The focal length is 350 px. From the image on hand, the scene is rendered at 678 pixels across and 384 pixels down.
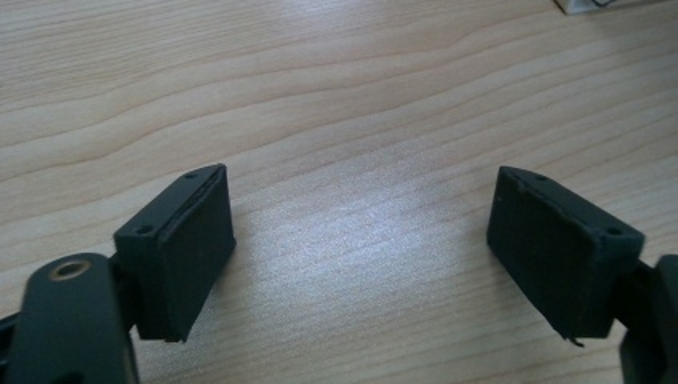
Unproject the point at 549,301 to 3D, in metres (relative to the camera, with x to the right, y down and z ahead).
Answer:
(0.044, 0.023, 0.073)

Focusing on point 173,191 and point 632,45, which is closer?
point 173,191

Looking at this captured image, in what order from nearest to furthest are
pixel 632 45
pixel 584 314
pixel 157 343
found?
pixel 584 314, pixel 157 343, pixel 632 45

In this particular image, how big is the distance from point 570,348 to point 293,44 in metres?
0.137

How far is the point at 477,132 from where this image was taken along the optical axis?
0.400ft

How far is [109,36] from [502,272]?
16.9cm

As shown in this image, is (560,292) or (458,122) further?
(458,122)

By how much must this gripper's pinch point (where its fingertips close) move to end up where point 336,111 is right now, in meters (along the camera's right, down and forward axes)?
(-0.011, -0.031, 0.013)

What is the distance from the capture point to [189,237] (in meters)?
0.072

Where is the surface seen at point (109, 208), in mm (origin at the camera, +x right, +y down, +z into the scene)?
(-72, 5, 108)

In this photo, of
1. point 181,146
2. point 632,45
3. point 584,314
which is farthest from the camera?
point 632,45

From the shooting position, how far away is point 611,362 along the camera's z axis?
0.091 meters

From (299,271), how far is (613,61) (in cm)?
14.7

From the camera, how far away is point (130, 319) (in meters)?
0.065

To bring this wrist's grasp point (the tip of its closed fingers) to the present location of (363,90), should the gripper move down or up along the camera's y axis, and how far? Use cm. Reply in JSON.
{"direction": "up", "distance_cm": 4.0}

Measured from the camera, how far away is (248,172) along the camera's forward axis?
11.4 cm

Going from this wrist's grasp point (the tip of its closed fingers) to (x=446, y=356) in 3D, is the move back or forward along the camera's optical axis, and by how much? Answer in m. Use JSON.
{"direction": "back", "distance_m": 0.020}

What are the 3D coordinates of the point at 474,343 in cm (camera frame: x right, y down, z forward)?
(3.6, 4.1, 9.3)

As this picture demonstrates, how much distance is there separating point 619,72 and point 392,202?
0.108 metres

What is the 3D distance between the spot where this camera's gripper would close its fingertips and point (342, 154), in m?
0.018

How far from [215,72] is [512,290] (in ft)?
0.413

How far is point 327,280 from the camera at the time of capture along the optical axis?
0.327 ft

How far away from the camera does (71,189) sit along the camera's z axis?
11.0 centimetres

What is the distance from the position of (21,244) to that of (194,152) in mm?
56

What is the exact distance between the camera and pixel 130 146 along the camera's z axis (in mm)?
117

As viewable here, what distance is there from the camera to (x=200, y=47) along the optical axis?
137 mm

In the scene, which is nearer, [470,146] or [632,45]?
[470,146]
